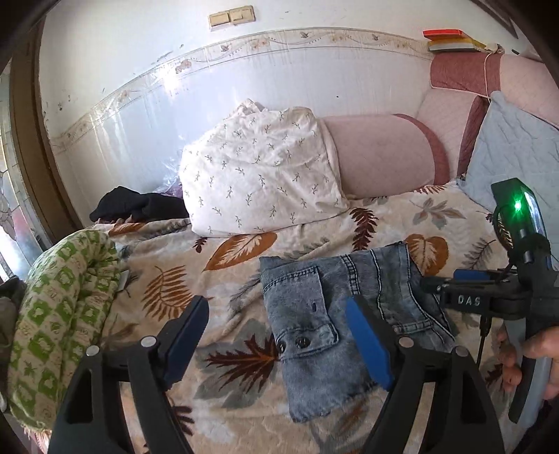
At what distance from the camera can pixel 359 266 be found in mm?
256

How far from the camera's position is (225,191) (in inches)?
17.78

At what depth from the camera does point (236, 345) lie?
0.867 ft

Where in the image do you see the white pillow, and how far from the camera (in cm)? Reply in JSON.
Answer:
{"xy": [259, 178], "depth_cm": 43.5}

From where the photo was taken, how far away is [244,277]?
373 millimetres

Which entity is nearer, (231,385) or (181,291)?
(231,385)

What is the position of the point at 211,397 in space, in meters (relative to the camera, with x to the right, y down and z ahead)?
(-0.077, 0.189, 0.200)

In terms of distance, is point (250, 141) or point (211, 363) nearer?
point (211, 363)

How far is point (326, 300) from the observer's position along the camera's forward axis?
23.9 cm

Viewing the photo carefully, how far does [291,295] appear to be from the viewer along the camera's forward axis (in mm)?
246

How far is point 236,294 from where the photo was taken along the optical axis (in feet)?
1.115

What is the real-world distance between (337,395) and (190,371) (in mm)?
197

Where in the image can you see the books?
(451, 40)

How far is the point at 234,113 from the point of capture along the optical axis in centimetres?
60.9

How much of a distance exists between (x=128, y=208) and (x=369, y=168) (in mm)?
706

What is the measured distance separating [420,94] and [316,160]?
0.690m

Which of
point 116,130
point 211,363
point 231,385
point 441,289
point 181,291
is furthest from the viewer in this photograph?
point 116,130

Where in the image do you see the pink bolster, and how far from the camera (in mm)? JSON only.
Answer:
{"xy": [384, 154], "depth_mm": 506}

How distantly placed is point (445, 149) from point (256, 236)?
0.706 meters

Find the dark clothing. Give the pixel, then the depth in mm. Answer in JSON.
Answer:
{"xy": [136, 208], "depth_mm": 531}

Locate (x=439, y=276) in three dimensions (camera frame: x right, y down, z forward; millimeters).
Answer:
(274, 60, 281)
